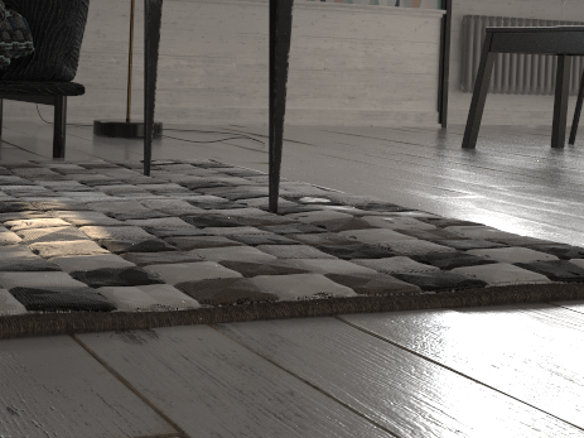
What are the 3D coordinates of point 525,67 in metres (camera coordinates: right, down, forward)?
(1.29, -0.84, 6.16)

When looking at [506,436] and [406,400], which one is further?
[406,400]

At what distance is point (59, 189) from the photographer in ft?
7.56

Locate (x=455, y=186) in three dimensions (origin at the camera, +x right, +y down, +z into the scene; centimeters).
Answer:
(42, -8, 285)

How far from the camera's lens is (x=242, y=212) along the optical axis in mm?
2035

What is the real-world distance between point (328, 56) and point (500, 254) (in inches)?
150

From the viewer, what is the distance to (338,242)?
1.72 meters

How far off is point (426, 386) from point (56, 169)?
1770mm

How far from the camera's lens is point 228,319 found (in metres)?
1.28

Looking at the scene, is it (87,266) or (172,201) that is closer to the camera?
(87,266)

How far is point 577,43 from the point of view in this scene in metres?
3.70

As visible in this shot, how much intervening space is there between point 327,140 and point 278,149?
91.1 inches

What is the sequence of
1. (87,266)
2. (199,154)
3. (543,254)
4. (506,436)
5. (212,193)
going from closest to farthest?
(506,436), (87,266), (543,254), (212,193), (199,154)

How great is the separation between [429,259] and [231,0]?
3653mm

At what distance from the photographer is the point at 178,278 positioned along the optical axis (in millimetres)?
1403

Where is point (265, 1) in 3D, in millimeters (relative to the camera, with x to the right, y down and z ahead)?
(-124, -1013, 5150)

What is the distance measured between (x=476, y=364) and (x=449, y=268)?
0.43 metres

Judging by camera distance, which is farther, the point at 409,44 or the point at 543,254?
the point at 409,44

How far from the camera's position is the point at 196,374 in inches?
42.1

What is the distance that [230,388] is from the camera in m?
1.03

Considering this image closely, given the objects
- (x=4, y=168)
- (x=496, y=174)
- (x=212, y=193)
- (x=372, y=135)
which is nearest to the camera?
(x=212, y=193)

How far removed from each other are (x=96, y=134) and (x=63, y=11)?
100 cm

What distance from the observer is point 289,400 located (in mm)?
1001
